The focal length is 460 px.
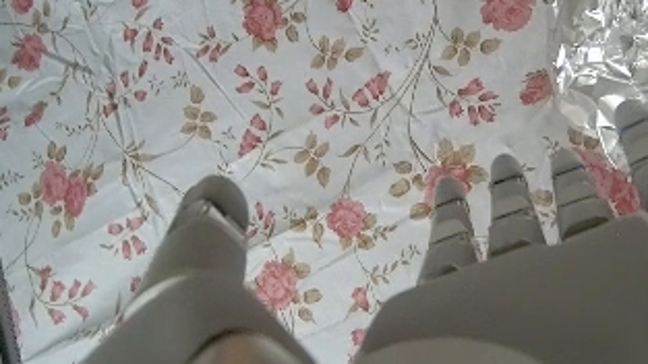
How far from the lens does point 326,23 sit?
616 mm

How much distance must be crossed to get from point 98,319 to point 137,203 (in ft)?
0.502

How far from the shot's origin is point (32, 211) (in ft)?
2.624

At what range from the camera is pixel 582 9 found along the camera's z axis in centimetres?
28.9

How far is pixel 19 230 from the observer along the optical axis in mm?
808

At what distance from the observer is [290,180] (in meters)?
0.626

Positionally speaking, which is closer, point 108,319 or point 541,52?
point 541,52

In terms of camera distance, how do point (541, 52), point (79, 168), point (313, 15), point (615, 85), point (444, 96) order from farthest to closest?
point (79, 168)
point (313, 15)
point (444, 96)
point (541, 52)
point (615, 85)

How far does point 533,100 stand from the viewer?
0.482 metres

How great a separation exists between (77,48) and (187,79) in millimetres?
210

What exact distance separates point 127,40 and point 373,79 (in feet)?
1.261

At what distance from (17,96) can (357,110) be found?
561 mm

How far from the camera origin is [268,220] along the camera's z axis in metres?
0.635

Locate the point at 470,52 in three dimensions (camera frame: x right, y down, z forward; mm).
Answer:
(176, -143, 520)

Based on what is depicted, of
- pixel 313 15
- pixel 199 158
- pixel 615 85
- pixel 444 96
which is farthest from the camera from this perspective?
pixel 199 158

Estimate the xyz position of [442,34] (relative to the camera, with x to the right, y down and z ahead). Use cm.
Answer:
(14.5, -16.8, 54.0)

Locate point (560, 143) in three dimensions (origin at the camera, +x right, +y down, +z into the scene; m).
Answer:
(0.263, -0.038, 0.468)

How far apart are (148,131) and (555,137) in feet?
1.800

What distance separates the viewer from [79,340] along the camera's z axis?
0.747 metres

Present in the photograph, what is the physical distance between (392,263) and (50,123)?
22.09 inches

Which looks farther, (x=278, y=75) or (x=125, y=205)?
(x=125, y=205)

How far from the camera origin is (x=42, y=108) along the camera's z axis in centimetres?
80.9

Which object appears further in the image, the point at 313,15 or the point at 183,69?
the point at 183,69
